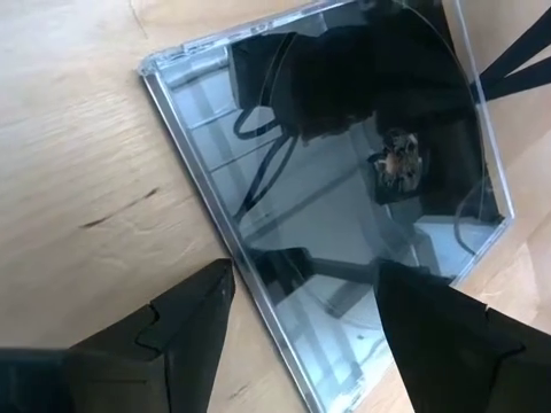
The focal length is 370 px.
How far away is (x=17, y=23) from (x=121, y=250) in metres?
0.051

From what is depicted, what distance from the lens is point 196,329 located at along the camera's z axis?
74mm

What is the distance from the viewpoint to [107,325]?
0.081m

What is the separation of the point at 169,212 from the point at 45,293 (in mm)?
32

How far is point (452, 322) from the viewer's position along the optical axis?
6.8cm

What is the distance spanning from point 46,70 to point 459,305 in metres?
0.096

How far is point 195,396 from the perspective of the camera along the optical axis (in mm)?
75

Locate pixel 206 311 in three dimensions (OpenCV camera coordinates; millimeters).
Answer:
(-15, 23, 80)

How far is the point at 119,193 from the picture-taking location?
84mm

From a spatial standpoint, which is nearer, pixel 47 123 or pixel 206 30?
pixel 47 123

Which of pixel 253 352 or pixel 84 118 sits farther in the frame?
pixel 253 352

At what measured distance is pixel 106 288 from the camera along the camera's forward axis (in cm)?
8.0

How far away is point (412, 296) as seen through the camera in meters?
0.082

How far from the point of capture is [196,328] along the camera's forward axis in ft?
0.242

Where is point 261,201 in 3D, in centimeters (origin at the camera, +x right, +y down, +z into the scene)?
(-0.4, -0.1, 10.9)

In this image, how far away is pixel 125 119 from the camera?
0.278ft

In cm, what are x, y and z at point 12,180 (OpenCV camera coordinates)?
(-5.2, -0.5, 7.0)

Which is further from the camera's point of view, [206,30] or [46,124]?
[206,30]

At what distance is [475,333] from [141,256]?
70 millimetres

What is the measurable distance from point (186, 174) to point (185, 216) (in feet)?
0.035
